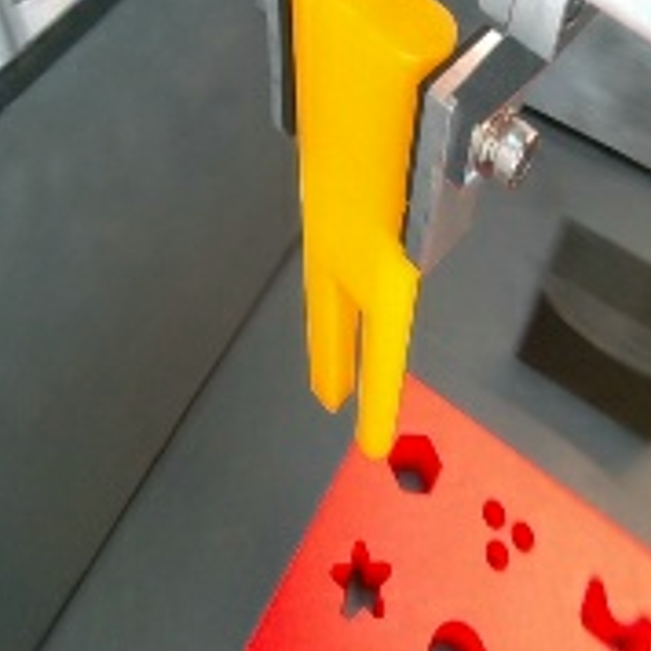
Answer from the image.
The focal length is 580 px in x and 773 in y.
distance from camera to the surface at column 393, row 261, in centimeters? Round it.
16cm

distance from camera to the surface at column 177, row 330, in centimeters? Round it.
45cm

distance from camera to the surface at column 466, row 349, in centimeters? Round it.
49cm

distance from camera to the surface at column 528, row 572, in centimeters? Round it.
37cm

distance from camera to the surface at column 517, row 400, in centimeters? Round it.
47cm

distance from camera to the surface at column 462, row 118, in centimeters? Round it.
10cm

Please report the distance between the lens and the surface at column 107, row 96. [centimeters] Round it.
42cm

